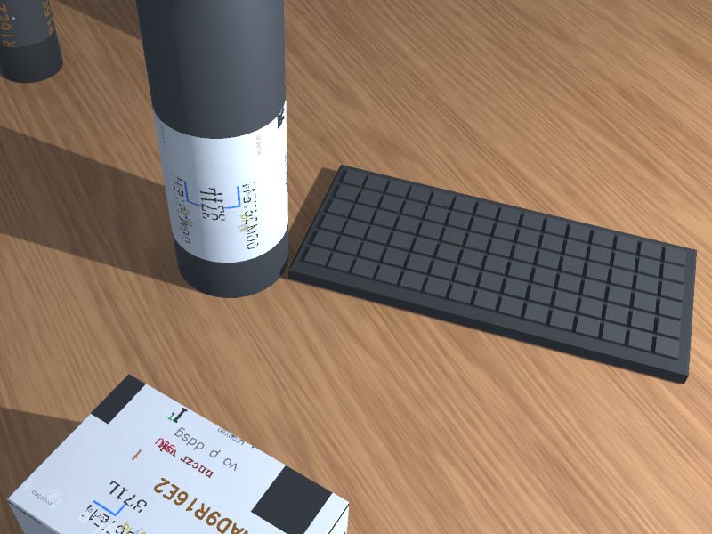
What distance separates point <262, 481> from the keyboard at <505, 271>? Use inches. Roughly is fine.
11 inches.
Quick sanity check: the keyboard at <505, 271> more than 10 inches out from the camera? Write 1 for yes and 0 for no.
1
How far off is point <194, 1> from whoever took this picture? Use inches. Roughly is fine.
19 inches.
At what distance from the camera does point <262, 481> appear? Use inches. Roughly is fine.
19 inches.
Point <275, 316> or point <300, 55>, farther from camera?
Point <300, 55>.
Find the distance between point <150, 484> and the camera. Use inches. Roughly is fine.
19 inches.
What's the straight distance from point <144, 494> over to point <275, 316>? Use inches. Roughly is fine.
8 inches.
